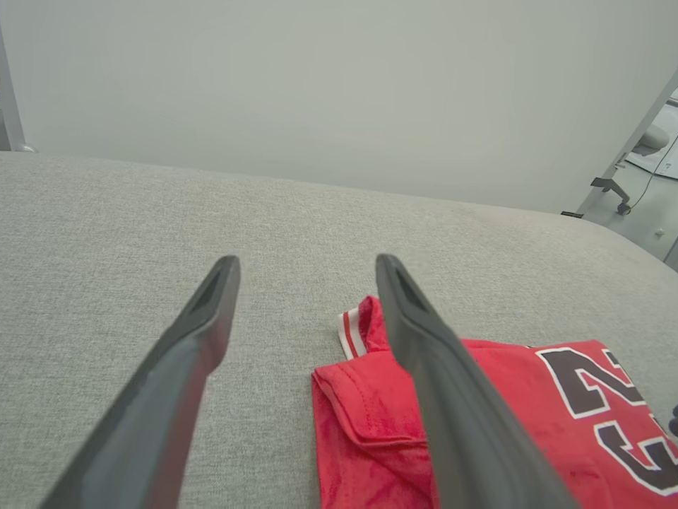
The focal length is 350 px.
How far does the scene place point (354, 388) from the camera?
18.7 cm

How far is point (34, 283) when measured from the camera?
20.4cm

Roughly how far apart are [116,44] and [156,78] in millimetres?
75

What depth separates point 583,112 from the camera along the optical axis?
0.706 metres

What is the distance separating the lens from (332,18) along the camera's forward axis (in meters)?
0.530

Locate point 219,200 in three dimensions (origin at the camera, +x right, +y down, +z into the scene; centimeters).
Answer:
(-12.5, -5.7, 34.9)

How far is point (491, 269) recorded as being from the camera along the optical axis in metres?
0.375

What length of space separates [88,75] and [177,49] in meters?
0.159

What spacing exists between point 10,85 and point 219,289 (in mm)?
721

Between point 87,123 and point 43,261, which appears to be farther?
point 87,123

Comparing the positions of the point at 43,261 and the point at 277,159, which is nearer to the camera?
the point at 43,261

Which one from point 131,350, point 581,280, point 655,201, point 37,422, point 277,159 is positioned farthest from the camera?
point 655,201

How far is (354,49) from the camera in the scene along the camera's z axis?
564 mm

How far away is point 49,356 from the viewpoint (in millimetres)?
174

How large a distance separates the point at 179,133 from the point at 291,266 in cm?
45.6

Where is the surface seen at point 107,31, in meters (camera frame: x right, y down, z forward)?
(-0.358, -0.349, 0.476)

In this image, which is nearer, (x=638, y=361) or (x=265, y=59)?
(x=638, y=361)

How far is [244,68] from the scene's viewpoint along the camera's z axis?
54.9 centimetres

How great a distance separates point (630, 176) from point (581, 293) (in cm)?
288.1

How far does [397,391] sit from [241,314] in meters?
0.112

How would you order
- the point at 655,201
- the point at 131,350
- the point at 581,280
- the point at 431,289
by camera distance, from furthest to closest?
the point at 655,201 > the point at 581,280 > the point at 431,289 > the point at 131,350

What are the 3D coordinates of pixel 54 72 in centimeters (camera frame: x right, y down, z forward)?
(-46.8, -30.2, 49.3)

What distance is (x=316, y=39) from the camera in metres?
0.543
